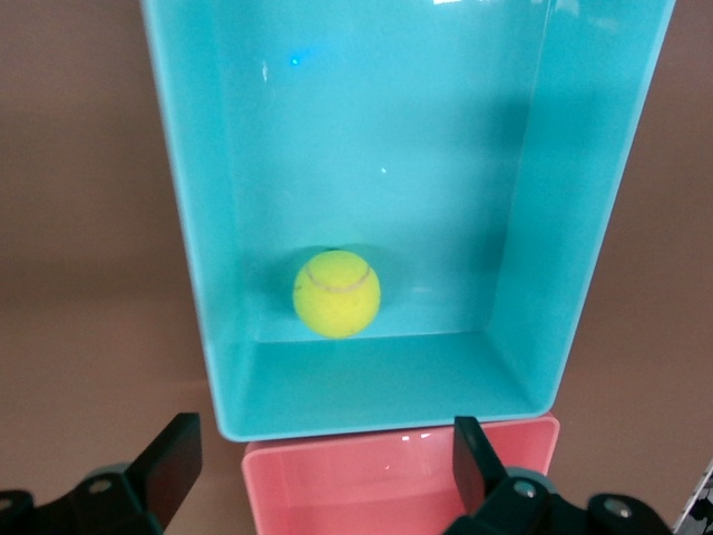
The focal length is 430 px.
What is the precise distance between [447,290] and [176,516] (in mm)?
377

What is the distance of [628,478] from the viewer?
1.712ft

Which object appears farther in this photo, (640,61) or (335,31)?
(335,31)

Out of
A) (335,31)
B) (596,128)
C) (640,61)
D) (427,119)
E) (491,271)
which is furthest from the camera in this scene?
(491,271)

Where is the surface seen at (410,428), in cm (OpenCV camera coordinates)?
(3.7, 11.5, 31.0)

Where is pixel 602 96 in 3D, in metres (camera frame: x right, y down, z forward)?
(0.137, -0.097, 0.241)

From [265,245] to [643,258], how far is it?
324 millimetres

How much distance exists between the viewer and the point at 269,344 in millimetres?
371

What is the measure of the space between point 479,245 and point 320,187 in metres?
0.137

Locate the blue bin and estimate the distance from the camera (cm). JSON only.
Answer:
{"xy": [591, 211], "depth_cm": 25.7}

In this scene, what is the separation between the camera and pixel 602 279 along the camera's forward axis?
380 mm

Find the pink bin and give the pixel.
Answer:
(401, 446)

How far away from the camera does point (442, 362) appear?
35.4 cm

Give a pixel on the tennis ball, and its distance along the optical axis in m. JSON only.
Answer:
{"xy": [335, 294], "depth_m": 0.293}

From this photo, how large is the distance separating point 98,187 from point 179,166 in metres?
0.127

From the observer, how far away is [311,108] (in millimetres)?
288

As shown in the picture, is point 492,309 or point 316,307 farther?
point 492,309

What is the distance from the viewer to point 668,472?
0.525m

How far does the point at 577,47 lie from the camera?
0.255m

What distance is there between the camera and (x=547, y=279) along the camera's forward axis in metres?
0.306
